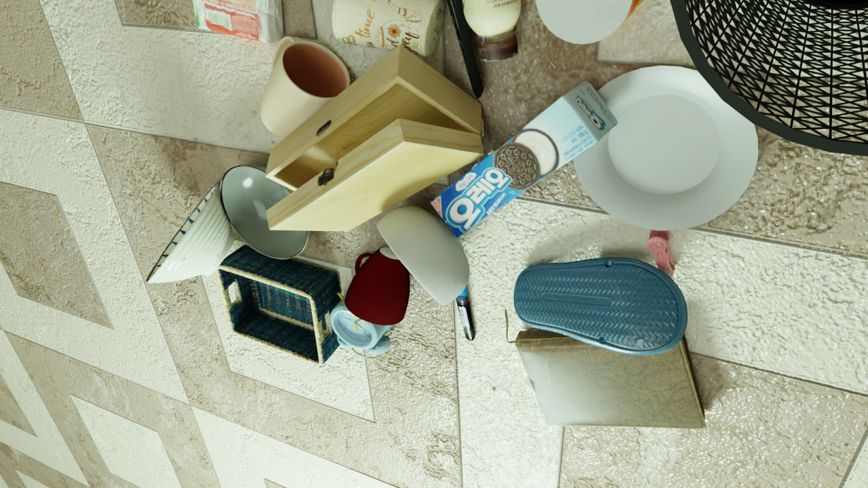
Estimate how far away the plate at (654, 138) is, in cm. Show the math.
Opposite edges: (573, 160), (757, 160)
Actual span across the line of sight ≈ 18.3 cm
Span in pixels = 757 − 573 = 184 px
Focal length ≈ 620 px
Depth = focal length × actual span / span in pixels = 620 × 18.3 / 184 = 61.7 cm
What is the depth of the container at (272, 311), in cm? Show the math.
Opposite edges: (220, 265), (339, 303)
Actual span across the line of sight ≈ 19.7 cm
Span in pixels = √((339 − 220)² + (303 − 265)²) = 125 px
Depth = focal length × actual span / span in pixels = 620 × 19.7 / 125 = 97.7 cm
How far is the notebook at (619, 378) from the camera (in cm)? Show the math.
Opposite edges: (527, 376), (694, 378)
Actual span across the line of sight ≈ 21.0 cm
Span in pixels = √((694 − 527)² + (378 − 376)²) = 167 px
Depth = focal length × actual span / span in pixels = 620 × 21.0 / 167 = 78.0 cm
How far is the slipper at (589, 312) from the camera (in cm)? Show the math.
Opposite edges: (516, 279), (687, 322)
Actual span across the line of sight ≈ 20.3 cm
Span in pixels = √((687 − 516)² + (322 − 279)²) = 176 px
Depth = focal length × actual span / span in pixels = 620 × 20.3 / 176 = 71.5 cm
